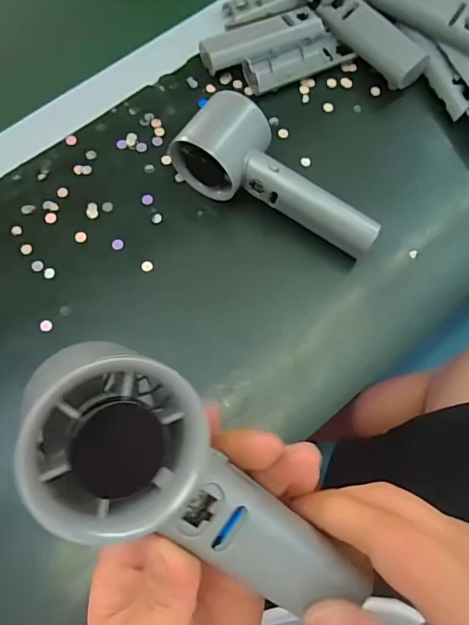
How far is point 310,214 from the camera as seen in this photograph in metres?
0.327

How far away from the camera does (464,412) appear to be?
1.721 ft

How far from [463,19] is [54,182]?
1.139 feet

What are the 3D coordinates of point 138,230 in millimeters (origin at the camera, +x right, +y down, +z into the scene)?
(-73, -62, 353)

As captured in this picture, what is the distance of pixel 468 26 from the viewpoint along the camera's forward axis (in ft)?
1.210

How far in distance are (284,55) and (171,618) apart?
1.347 ft

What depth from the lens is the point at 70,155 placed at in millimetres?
375

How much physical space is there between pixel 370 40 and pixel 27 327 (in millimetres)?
357

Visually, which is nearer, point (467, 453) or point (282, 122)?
point (282, 122)

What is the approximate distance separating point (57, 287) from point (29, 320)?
3.0 centimetres

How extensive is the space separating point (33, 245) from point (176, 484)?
261 millimetres

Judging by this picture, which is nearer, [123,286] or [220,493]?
[220,493]

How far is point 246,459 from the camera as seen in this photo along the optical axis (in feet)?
0.571

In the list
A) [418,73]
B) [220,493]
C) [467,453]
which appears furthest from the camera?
[467,453]

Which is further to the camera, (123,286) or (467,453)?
(467,453)

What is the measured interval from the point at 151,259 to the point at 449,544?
256 mm

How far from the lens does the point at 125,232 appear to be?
353mm

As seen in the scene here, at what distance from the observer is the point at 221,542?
0.167m

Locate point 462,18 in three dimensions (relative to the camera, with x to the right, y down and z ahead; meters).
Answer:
(0.180, -0.232, 0.365)

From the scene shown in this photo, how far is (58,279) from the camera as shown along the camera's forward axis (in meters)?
0.341

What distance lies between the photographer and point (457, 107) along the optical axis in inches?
14.97

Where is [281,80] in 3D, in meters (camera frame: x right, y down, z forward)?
(0.040, -0.196, 0.391)

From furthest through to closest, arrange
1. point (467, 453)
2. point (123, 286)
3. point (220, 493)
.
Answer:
point (467, 453), point (123, 286), point (220, 493)
